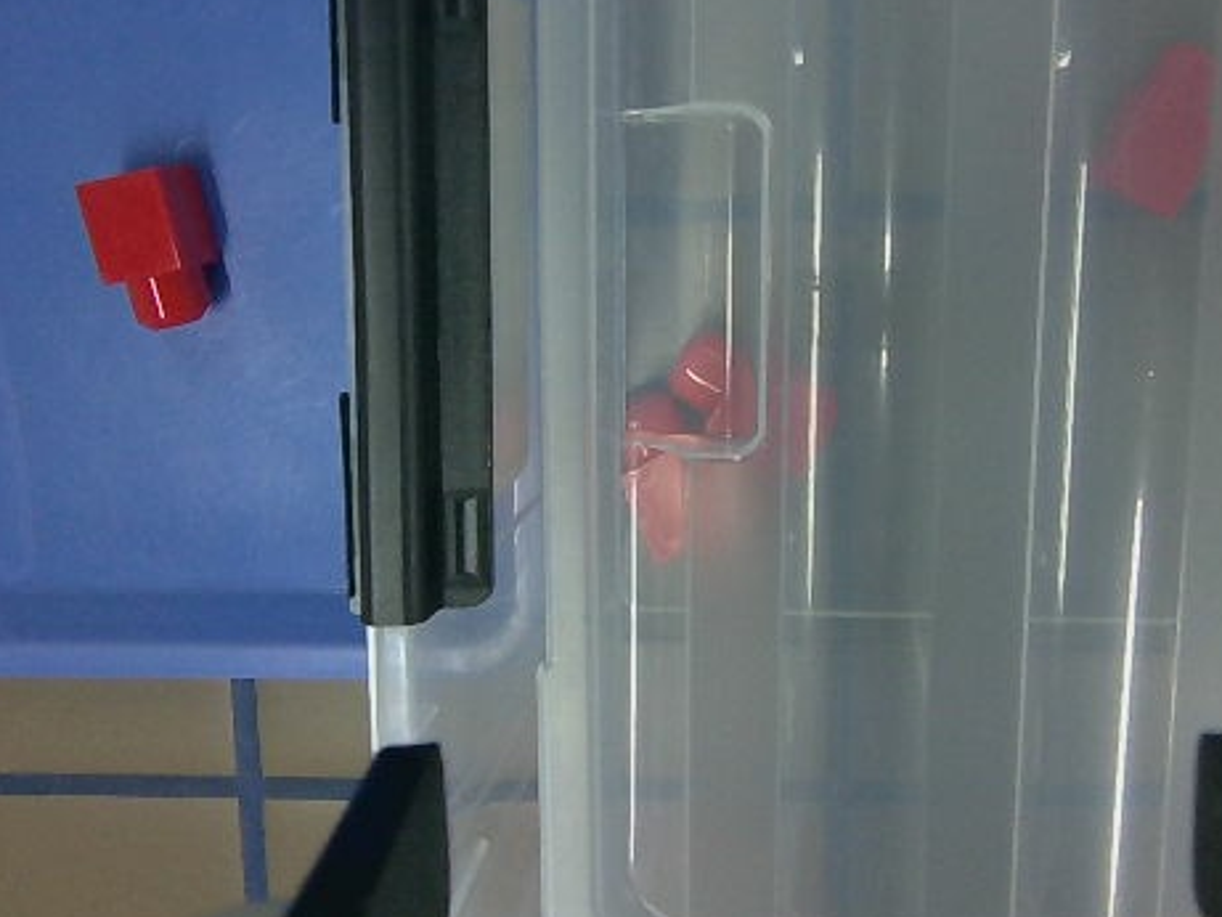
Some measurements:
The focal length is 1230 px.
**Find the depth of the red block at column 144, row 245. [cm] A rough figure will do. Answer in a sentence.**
The camera is separated from the red block at column 144, row 245 by 43 cm.

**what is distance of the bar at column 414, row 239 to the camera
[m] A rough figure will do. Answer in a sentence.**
The bar at column 414, row 239 is at a depth of 0.29 m.

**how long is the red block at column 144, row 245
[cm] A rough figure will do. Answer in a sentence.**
The longest side of the red block at column 144, row 245 is approximately 6 cm.

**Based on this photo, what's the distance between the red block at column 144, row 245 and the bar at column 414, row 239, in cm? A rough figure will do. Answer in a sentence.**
A straight line from the red block at column 144, row 245 to the bar at column 414, row 239 would be 19 cm long.

